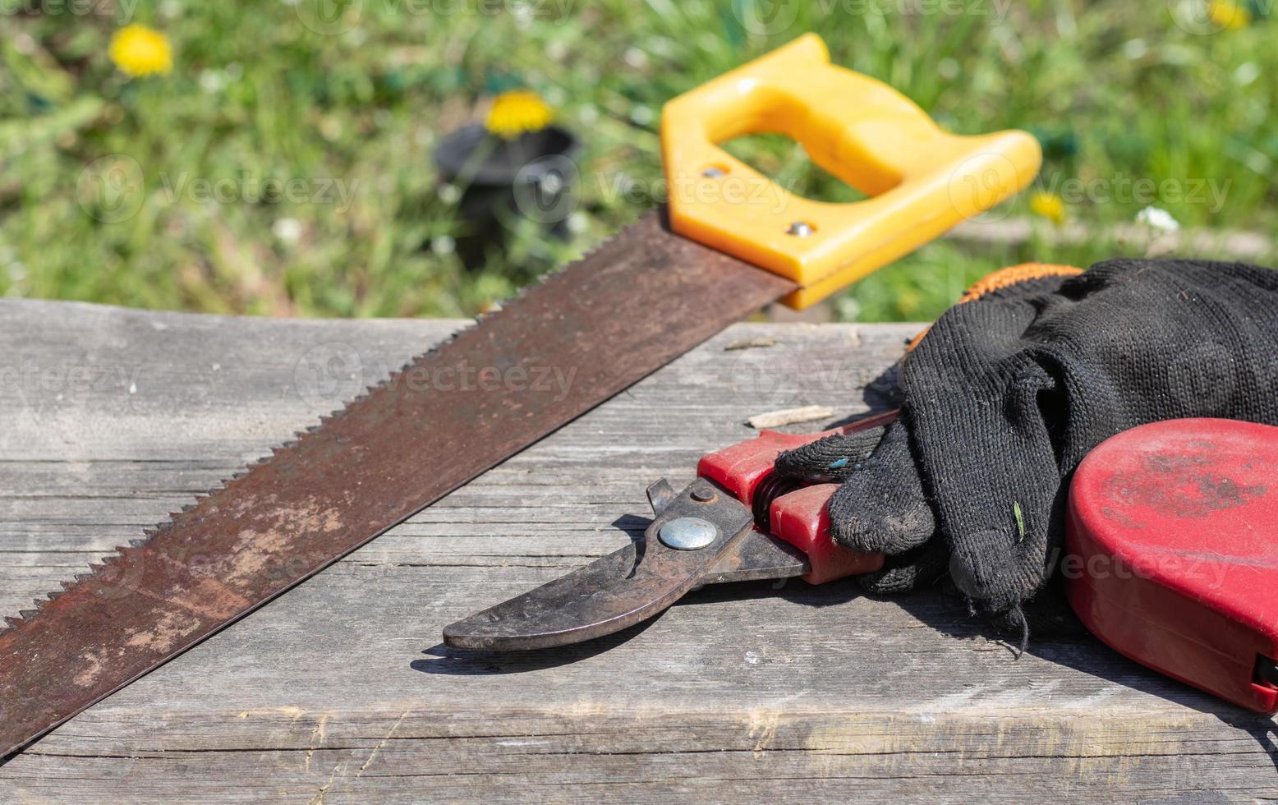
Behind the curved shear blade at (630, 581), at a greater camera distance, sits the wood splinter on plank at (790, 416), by 9.7 centimetres.
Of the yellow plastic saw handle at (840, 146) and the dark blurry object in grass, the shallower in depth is the yellow plastic saw handle.
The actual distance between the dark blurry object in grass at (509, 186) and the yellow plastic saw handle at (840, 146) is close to 37.6 centimetres.
